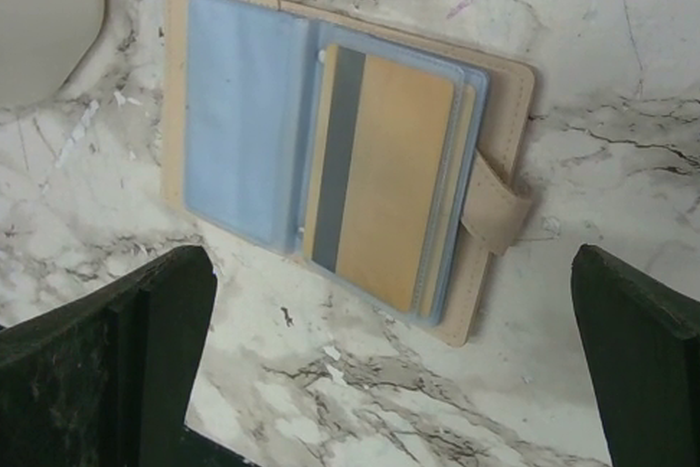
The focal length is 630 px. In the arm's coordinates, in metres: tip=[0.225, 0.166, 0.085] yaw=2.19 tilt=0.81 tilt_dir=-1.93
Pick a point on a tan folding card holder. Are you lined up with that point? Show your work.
Tan folding card holder: pixel (494, 208)
Spot straight below the gripper: (490, 200)
Gap right in the picture ~ 0.002 m
Gap up in the picture ~ -0.003 m
Picture right, in the arm's axes = (cos(yaw), sin(yaw)) = (cos(2.19), sin(2.19)) = (-0.580, 0.814)
Picture up, in the arm's axes = (-sin(yaw), cos(yaw)) = (-0.814, -0.580)
Move = gap right * picture right + gap up * picture up = 0.002 * (-0.580, 0.814) + (-0.003) * (-0.814, -0.580) = (0.001, 0.003) m
Target = tip + move = (0.225, 0.166) + (0.001, 0.003) = (0.226, 0.169) m
Length of the move = sqrt(0.001**2 + 0.003**2) = 0.003 m
Lined up (within 0.02 m)? 0.003 < 0.02, so yes
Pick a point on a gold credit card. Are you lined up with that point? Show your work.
Gold credit card: pixel (383, 100)
Spot straight below the gripper: (490, 200)
Gap right in the picture ~ -0.039 m
Gap up in the picture ~ 0.030 m
Picture right, in the arm's axes = (cos(yaw), sin(yaw)) = (cos(2.19), sin(2.19)) = (-0.580, 0.814)
Picture up, in the arm's axes = (-sin(yaw), cos(yaw)) = (-0.814, -0.580)
Move = gap right * picture right + gap up * picture up = -0.039 * (-0.580, 0.814) + 0.030 * (-0.814, -0.580) = (-0.002, -0.049) m
Target = tip + move = (0.225, 0.166) + (-0.002, -0.049) = (0.223, 0.117) m
Length of the move = sqrt((-0.002)**2 + (-0.049)**2) = 0.049 m
Lined up (within 0.02 m)? 0.049 >= 0.02, so no
